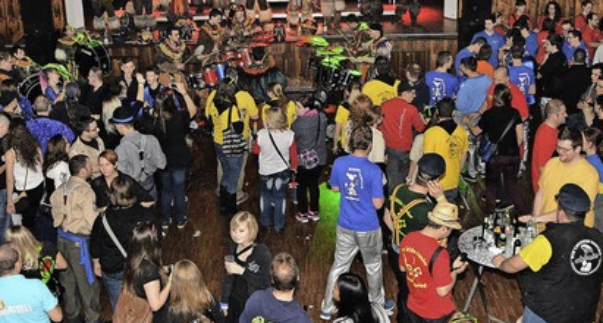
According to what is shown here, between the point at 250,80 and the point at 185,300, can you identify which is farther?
the point at 250,80

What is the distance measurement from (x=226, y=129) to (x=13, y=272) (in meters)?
3.44

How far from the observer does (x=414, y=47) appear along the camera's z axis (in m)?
13.0

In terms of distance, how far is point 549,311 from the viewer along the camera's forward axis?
448 centimetres

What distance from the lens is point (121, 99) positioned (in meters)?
7.78

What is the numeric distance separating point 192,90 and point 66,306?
522 centimetres

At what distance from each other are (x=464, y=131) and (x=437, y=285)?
7.45 feet

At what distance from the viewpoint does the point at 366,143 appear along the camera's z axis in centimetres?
547

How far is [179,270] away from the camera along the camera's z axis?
4.03m

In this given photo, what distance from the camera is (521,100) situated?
24.6 feet

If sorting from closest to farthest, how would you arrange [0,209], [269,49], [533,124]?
[0,209] < [533,124] < [269,49]

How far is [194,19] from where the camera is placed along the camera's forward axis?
15.0 meters

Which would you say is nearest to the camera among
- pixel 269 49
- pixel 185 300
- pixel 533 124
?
pixel 185 300

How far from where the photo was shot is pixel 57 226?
18.0 feet

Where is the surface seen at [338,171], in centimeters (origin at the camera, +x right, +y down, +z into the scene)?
(25, 7, 554)

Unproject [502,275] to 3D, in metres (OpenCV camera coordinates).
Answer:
(1.72, 0.97, 6.92)

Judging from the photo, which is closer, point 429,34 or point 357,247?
point 357,247

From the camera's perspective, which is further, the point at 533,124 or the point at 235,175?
the point at 533,124

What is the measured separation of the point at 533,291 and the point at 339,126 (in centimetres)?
336

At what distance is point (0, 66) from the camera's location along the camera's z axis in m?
8.74

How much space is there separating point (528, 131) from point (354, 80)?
2.15 meters

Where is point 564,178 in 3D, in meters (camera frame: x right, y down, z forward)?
(1.74, 0.11, 5.36)

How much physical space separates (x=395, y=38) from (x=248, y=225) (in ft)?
29.3
